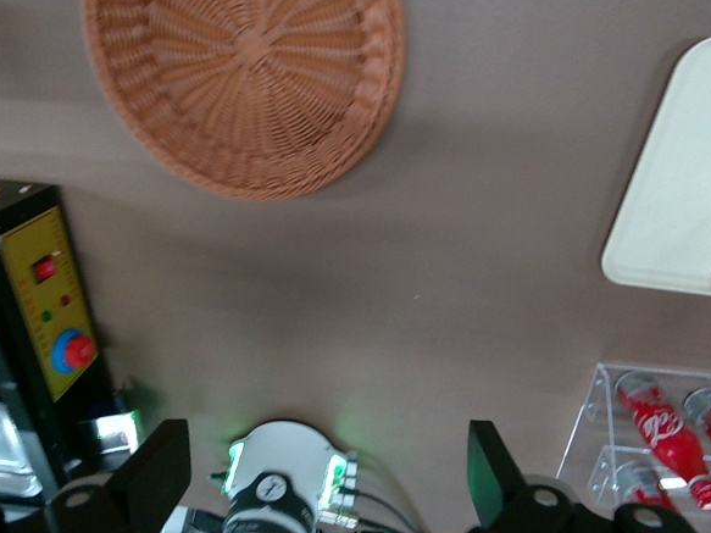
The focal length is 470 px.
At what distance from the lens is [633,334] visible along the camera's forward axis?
59.4cm

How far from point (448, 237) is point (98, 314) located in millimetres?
502

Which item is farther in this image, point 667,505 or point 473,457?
point 667,505

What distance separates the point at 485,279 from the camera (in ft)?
1.91

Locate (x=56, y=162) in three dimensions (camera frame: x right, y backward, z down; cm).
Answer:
(-35.8, -57.5, -12.4)

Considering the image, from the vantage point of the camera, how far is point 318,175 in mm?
489

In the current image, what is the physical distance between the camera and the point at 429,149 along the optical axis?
51.5 centimetres

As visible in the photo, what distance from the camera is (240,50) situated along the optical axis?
18.92 inches

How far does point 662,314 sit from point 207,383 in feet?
2.09

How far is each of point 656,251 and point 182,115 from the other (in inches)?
21.85

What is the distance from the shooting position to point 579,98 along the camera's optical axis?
1.553ft

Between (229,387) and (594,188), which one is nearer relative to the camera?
(594,188)

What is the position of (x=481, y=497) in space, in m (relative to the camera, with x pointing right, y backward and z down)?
(0.035, -0.128, 0.064)

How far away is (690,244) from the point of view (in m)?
0.53

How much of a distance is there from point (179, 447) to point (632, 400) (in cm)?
62.0

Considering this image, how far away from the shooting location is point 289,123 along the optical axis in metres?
0.51

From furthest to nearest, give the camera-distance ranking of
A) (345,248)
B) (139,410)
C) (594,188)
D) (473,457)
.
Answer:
1. (139,410)
2. (345,248)
3. (594,188)
4. (473,457)
